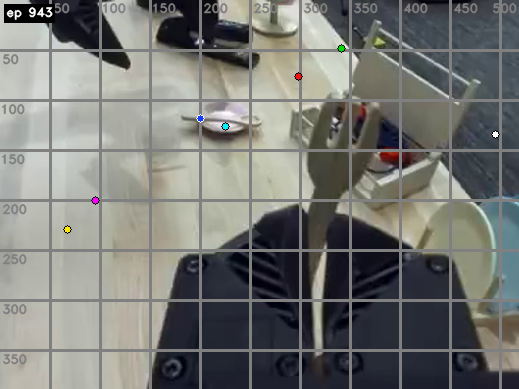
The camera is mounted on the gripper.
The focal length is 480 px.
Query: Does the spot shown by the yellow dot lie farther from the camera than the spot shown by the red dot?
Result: no
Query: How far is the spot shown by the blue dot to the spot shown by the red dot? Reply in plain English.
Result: The distance of the spot shown by the blue dot from the spot shown by the red dot is about 23.3 cm.
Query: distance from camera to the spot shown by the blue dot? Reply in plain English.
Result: The camera sees the spot shown by the blue dot at a depth of 67.6 cm.
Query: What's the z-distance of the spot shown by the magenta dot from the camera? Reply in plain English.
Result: The camera is separated from the spot shown by the magenta dot by 57.1 cm.
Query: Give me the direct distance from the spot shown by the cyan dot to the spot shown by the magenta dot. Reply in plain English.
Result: The spot shown by the cyan dot and the spot shown by the magenta dot sit about 20.1 cm from each other.
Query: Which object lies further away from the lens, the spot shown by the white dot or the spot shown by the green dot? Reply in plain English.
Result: Of the spot shown by the white dot and the spot shown by the green dot, the camera is farther from the spot shown by the white dot.
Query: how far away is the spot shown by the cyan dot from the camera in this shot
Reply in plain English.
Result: The z-distance from the camera to the spot shown by the cyan dot is 67.7 cm.
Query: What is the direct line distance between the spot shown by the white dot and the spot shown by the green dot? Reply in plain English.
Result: Going straight from the spot shown by the white dot to the spot shown by the green dot covers 169.5 cm.
